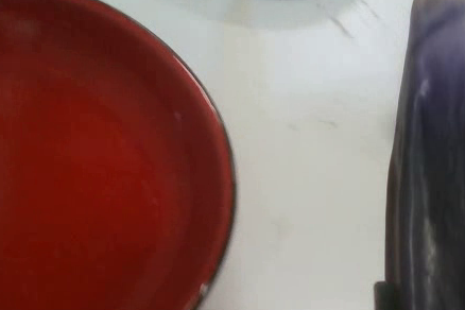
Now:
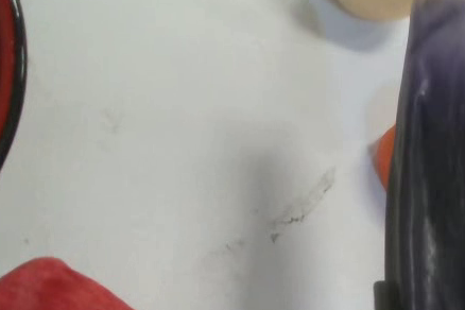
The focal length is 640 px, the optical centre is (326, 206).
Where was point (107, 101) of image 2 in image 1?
[278, 213]
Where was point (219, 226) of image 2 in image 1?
[353, 308]
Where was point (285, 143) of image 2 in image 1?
hidden
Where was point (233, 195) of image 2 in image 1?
[362, 285]
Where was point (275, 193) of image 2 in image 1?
hidden
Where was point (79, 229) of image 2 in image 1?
[260, 306]
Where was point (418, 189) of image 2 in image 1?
moved
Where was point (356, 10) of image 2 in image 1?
hidden
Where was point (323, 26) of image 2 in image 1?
hidden
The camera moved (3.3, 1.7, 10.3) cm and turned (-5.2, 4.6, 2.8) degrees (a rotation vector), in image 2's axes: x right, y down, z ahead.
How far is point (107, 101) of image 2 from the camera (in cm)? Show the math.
Same point in image 1: (278, 213)
Lens distortion: small
Corrected for the turn = (278, 213) rotated by (5.2, -4.6, -2.8) degrees = (225, 158)
Disparity in x = 225 - 107 = 118 px
Pixels from centre = 225 - 326 = -101 px
Depth = (focal length * move right - pixels from centre * move ahead) / disparity = (640 * 3.3 - (-101) * 10.3) / 118 = (2112 - (-1040.3)) / 118 = 3152.3 / 118 = 26.7 cm
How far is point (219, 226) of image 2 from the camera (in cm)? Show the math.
Same point in image 1: (353, 308)
Lens distortion: small
Corrected for the turn = (353, 308) rotated by (5.2, -4.6, -2.8) degrees = (305, 249)
Disparity in x = 305 - 219 = 86 px
Pixels from centre = 305 - 326 = -21 px
Depth = (focal length * move right - pixels from centre * move ahead) / disparity = (640 * 3.3 - (-21) * 10.3) / 86 = (2112 - (-216.3)) / 86 = 2328.3 / 86 = 27.1 cm
